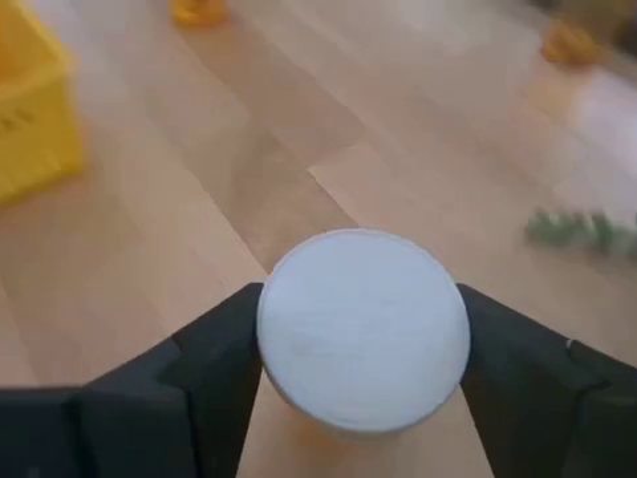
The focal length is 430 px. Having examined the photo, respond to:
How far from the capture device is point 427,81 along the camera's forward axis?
275mm

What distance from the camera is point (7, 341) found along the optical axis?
156 millimetres

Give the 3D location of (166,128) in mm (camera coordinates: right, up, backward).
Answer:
(-89, 65, -247)

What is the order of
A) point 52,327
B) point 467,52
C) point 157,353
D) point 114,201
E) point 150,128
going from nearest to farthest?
point 157,353, point 52,327, point 114,201, point 150,128, point 467,52

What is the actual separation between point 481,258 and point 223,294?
0.107 m

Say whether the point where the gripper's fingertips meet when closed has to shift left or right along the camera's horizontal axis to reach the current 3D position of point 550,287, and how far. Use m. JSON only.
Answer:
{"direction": "right", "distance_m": 0.081}

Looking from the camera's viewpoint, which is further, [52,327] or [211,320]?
[52,327]

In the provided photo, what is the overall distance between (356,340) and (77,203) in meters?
0.175

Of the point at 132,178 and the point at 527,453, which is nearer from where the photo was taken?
the point at 527,453

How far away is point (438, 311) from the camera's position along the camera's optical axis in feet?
0.281

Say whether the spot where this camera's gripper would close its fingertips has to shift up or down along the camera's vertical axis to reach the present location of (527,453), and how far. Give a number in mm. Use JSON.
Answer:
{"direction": "down", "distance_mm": 18}

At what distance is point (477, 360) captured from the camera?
0.283ft

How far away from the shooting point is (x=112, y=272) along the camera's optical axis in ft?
0.582

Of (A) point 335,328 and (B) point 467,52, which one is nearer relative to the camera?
(A) point 335,328

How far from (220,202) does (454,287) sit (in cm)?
14.2

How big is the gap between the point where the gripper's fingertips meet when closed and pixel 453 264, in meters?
0.081

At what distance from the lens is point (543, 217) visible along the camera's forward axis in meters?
0.191

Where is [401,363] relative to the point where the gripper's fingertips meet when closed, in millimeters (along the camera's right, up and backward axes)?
(6, -5, 30)

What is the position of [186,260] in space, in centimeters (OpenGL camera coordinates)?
(-5.7, -0.9, -18.2)

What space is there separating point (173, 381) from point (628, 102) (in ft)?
0.971

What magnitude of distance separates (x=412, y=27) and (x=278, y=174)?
0.194 m

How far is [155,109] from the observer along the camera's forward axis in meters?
0.259

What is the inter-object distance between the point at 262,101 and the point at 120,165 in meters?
0.094

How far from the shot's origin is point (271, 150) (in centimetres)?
23.2

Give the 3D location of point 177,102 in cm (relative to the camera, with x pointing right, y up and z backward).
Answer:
(-8.8, 8.5, -26.4)

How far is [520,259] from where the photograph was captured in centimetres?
17.7

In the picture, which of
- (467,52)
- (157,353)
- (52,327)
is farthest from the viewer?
(467,52)
